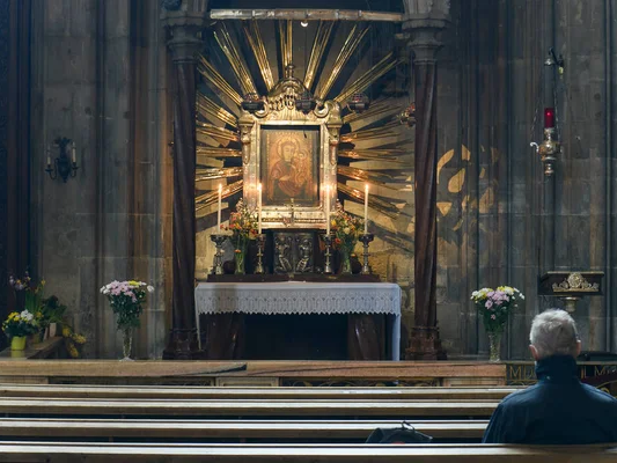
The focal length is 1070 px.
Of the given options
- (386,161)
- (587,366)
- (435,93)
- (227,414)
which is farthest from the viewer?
(386,161)

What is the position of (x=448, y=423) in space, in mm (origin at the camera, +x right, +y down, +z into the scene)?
(686, 939, 5233)

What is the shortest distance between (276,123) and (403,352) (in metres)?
3.27

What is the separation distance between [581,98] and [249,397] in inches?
276

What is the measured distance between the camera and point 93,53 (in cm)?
1262

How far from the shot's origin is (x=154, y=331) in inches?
521

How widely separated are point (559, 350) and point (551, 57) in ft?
26.5

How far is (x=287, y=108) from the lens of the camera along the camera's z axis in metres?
13.4

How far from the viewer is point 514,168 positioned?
13.1 m

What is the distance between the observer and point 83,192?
12506 mm

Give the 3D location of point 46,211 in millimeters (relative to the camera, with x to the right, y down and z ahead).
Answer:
(-3041, -236, 12455)

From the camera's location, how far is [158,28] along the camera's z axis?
13297 mm

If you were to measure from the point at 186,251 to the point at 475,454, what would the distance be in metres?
7.58

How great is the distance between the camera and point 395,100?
1391cm

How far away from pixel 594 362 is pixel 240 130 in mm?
5998

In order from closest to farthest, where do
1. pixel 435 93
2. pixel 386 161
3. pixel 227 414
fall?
pixel 227 414
pixel 435 93
pixel 386 161

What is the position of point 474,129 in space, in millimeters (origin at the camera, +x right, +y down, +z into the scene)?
(2108, -1305, 13601)

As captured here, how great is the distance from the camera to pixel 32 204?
496 inches

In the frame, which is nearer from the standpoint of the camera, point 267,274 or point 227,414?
point 227,414

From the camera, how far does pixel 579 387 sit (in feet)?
14.7

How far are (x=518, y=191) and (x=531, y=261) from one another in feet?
3.01

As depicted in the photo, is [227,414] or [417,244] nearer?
[227,414]

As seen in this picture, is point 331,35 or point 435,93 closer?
point 435,93
